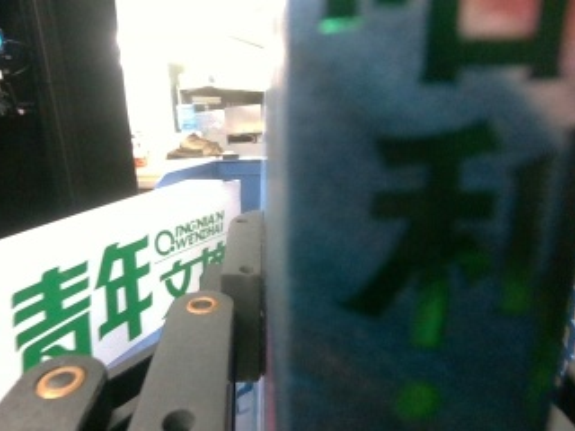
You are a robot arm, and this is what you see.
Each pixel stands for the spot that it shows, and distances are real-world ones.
Operator: What's the straight distance from pixel (x=96, y=324) over to pixel (x=44, y=325)?
Robot: Close to 1.1 in.
Operator: Compare the depth of pixel (x=29, y=52) and pixel (x=44, y=325). Which is farther?
Robot: My answer is pixel (x=29, y=52).
Operator: Report the depth value at pixel (x=207, y=219).
Robot: I'd estimate 10.3 in.
Operator: Camera-to-pixel (x=88, y=243) range?
Robot: Depth: 7.3 in.
Operator: closest to cam between pixel (x=96, y=324) and pixel (x=35, y=250)?
Robot: Pixel (x=35, y=250) is closer.
Operator: How far away does pixel (x=35, y=216) sit from the point where this was shot?
Robot: Pixel (x=35, y=216) sits about 52.2 in away.
